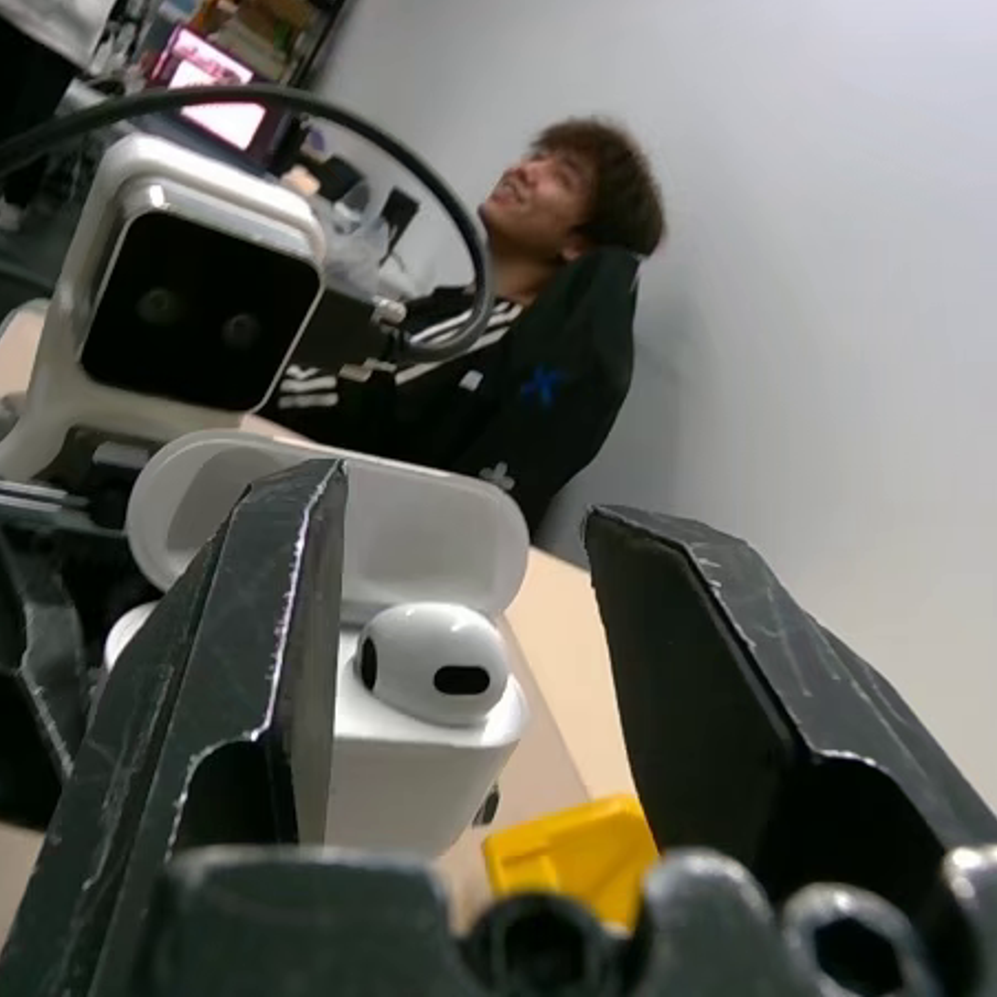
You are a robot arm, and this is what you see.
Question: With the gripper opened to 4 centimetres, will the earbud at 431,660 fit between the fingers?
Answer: yes

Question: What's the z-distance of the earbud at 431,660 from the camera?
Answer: 107 millimetres

